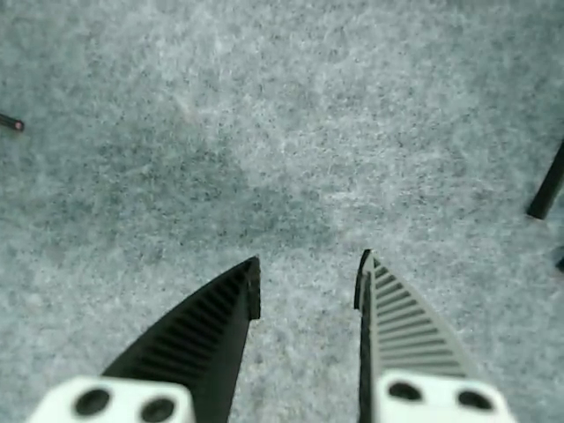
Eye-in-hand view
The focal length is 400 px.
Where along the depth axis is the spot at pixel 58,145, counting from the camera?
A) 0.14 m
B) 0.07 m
A
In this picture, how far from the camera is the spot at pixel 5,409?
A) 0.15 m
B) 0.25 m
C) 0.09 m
A
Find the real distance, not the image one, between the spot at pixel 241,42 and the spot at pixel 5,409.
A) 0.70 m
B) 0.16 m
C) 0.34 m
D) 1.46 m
B
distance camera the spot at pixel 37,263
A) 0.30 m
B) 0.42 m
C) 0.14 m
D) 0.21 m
C
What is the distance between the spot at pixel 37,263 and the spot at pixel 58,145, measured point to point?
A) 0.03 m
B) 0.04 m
B
